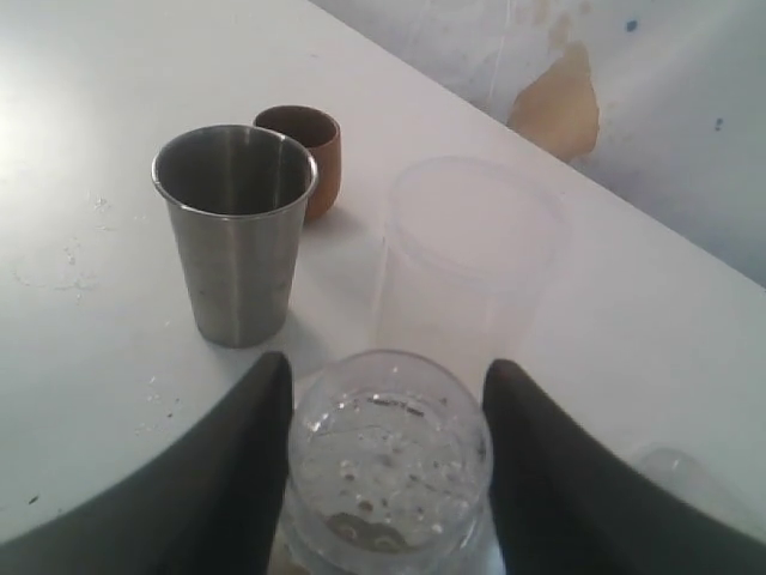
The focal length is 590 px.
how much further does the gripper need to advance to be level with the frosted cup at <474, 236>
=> 34.2 centimeters.
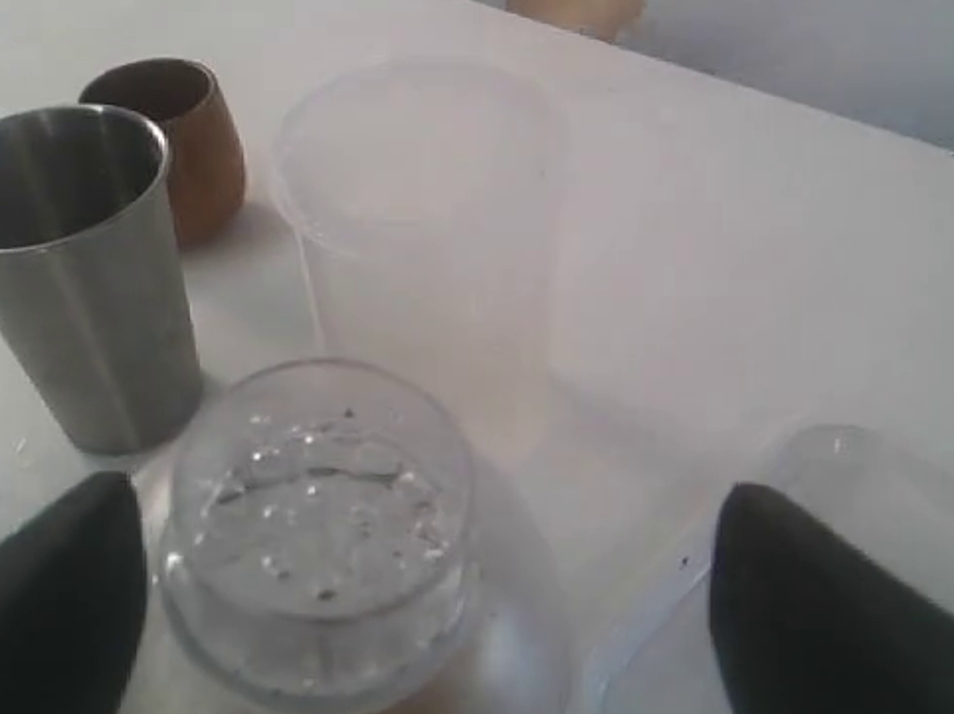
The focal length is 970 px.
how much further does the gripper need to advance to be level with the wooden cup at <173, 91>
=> 39.8 centimeters.
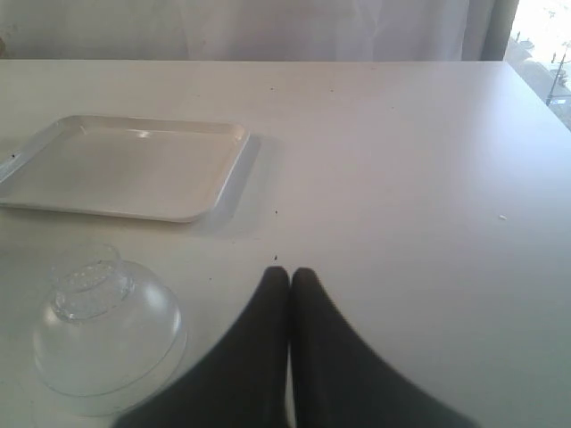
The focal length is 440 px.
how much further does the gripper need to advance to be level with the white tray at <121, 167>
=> 34.0 centimeters.
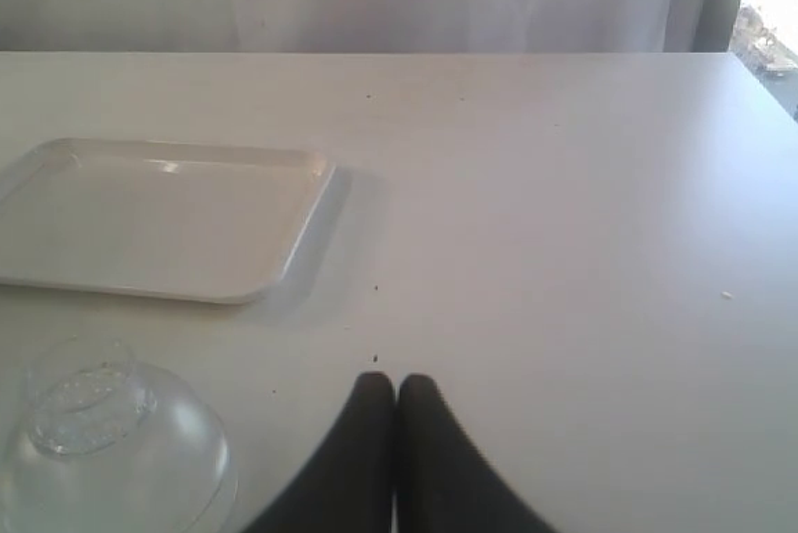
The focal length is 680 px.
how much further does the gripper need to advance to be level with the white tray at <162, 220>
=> 33.6 centimeters.
